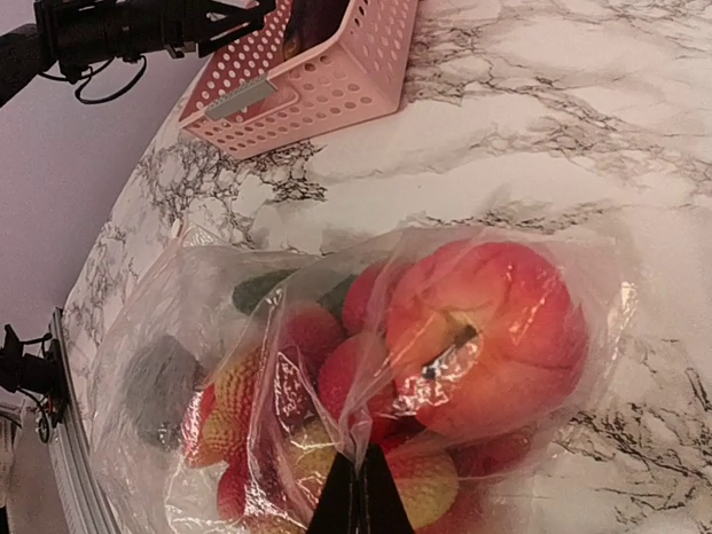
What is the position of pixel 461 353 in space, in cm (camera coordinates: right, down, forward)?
(3.4, 2.8, 12.4)

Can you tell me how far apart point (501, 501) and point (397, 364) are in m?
0.093

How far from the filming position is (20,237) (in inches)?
22.71

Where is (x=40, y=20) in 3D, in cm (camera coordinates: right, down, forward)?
(-27.1, -21.4, 21.7)

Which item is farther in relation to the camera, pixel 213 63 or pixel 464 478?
pixel 213 63

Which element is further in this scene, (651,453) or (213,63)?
(213,63)

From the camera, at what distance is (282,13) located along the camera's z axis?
0.437 metres

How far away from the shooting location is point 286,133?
329 mm

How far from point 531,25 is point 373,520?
1.055ft

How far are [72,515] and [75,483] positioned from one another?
4.7 centimetres

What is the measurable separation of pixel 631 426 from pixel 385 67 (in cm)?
27.0

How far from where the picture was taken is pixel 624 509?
4.59 inches

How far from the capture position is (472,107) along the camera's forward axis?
0.807 ft

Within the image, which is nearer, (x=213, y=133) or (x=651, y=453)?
(x=651, y=453)

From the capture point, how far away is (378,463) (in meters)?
0.082

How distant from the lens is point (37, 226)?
598 mm

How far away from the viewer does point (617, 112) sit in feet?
0.600
